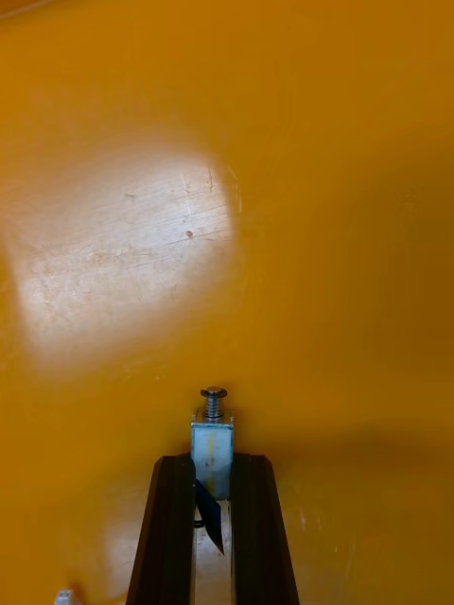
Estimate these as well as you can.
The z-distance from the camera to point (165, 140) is 4 in.
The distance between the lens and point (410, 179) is 4 in.
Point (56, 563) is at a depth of 4 in.
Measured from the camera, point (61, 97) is 4 in away.
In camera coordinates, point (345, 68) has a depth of 4 in.
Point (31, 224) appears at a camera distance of 4 in.
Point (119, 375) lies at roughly 4 in from the camera.
